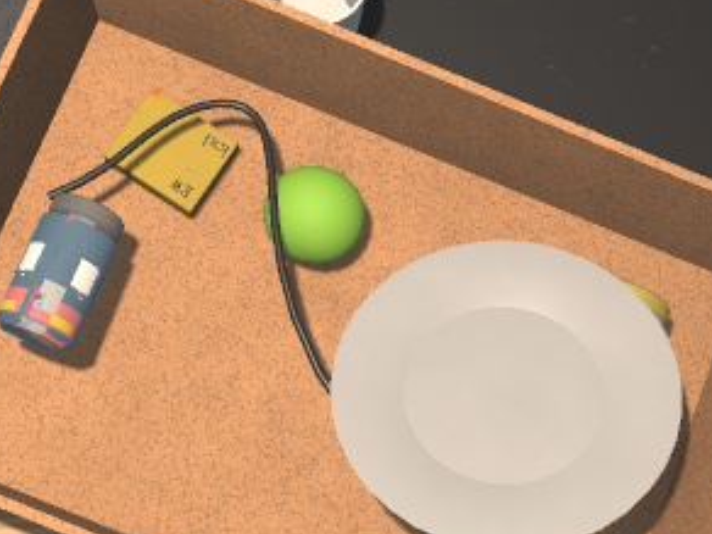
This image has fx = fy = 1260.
200 centimeters — is pixel 591,296 closer than that to the camera? Answer: Yes
distance from camera to pixel 386,427? Answer: Looks like 92.6 centimeters.
How far is pixel 674,203 from where the picture was taken? Answer: 96.2 centimeters from the camera.
What's the camera depth reading for pixel 523,237? Answer: Roughly 106.6 centimeters from the viewpoint.
What's the range from the camera to pixel 605,464? Answer: Depth: 89.9 centimeters.
How far off is pixel 681,325 from whoever took this picture? Answer: The camera is 106.4 centimeters from pixel 681,325.
How much distance separates the camera from pixel 310,325? Answer: It's about 103.4 centimeters away.
